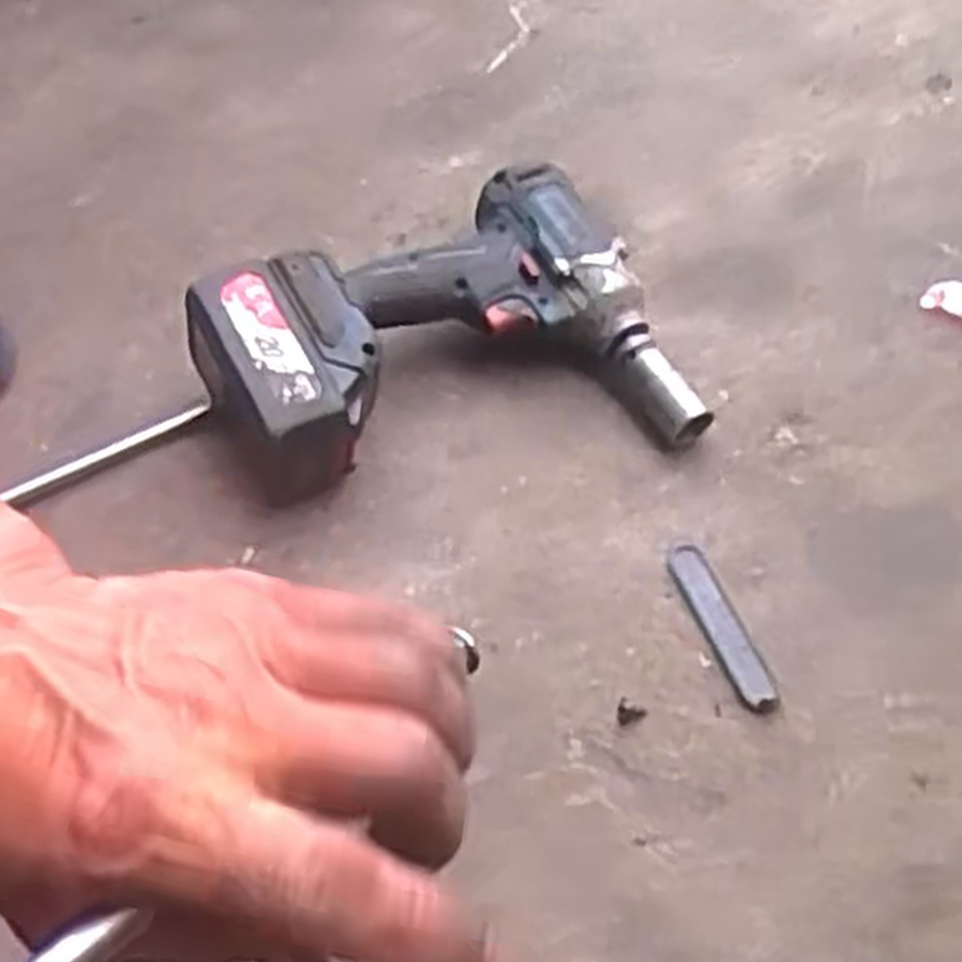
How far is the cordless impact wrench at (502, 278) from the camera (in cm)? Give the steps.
Edge pixels: (229, 432), (642, 284)
Actual size across the line of sight ≈ 24.5 cm
Size in the image = sqrt((642 - 229)^2 + (432 - 284)^2) = 439 px
Focal length ≈ 1190 px
Distance from the camera = focal length * actual size / size in the image = 1190 * 24.5 / 439 = 66.4 cm
